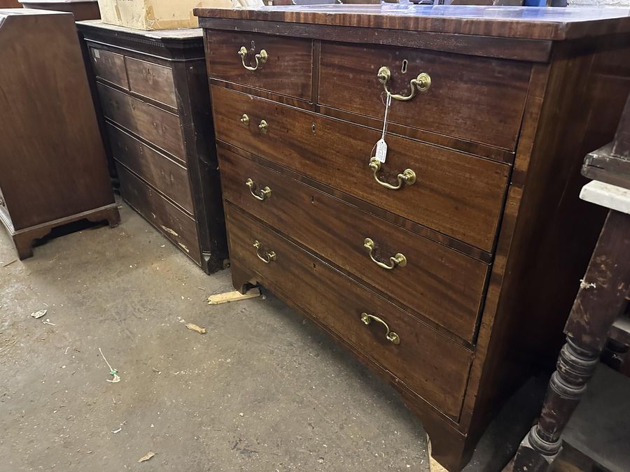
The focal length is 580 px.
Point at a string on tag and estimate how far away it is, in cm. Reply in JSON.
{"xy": [381, 141], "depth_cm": 147.3}
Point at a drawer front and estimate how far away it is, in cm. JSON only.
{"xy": [348, 170], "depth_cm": 161.8}
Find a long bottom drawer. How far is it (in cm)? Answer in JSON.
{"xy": [354, 312], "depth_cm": 181.7}
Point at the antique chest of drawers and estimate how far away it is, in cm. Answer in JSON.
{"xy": [161, 132], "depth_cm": 254.7}
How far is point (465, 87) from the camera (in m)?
1.274
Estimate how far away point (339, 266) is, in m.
1.799
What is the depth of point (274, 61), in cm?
172.1
